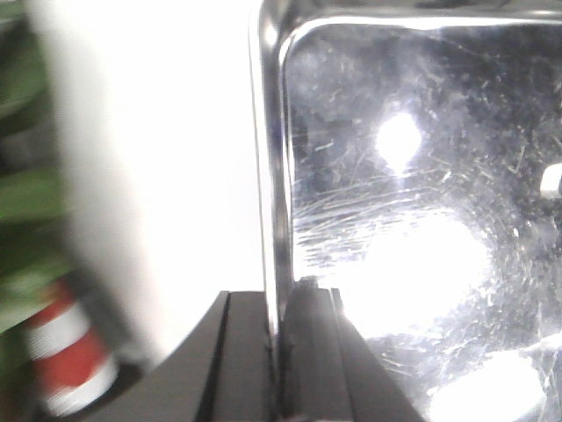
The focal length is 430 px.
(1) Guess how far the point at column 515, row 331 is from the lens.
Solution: 17.1 cm.
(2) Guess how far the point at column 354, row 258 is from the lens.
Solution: 16.1 cm.
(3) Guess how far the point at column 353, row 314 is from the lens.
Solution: 16.1 cm.
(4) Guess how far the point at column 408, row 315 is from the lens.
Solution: 16.6 cm.
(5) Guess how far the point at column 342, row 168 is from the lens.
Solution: 16.0 cm.
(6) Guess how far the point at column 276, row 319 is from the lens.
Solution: 9.8 cm.
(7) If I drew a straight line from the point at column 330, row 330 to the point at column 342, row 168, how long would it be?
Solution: 7.9 cm.
